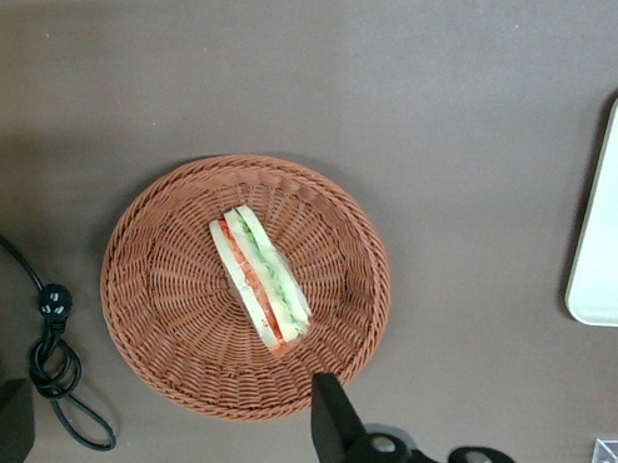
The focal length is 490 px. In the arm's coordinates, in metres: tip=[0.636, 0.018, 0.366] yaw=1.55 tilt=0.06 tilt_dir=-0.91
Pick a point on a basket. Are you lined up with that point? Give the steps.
Basket: pixel (155, 320)
Spot straight below the gripper: (243, 188)
Error right in the picture ≈ -0.102 m
Error up in the picture ≈ -0.151 m
Picture right, in the arm's axes = (cos(yaw), sin(yaw)) = (cos(1.55), sin(1.55)) = (0.021, 1.000)
Picture up, in the arm's axes = (-sin(yaw), cos(yaw)) = (-1.000, 0.021)
Move = error right × picture right + error up × picture up = -0.102 × (0.021, 1.000) + (-0.151) × (-1.000, 0.021) = (0.149, -0.105) m
New position = tip + move = (0.636, 0.018) + (0.149, -0.105) = (0.785, -0.087) m
Length of the move = √(0.149² + (-0.105)²) = 0.182 m
Lined up (within 0.02 m)? 0.182 ≥ 0.02, so no
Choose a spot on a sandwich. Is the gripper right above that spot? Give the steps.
Sandwich: pixel (262, 275)
Spot straight below the gripper: (243, 188)
Error right in the picture ≈ 0.018 m
Error up in the picture ≈ -0.070 m
Picture right, in the arm's axes = (cos(yaw), sin(yaw)) = (cos(1.55), sin(1.55)) = (0.021, 1.000)
Picture up, in the arm's axes = (-sin(yaw), cos(yaw)) = (-1.000, 0.021)
Move = error right × picture right + error up × picture up = 0.018 × (0.021, 1.000) + (-0.070) × (-1.000, 0.021) = (0.070, 0.017) m
New position = tip + move = (0.636, 0.018) + (0.070, 0.017) = (0.706, 0.035) m
Length of the move = √(0.070² + 0.017²) = 0.072 m
Lined up (within 0.02 m)? 0.072 ≥ 0.02, so no
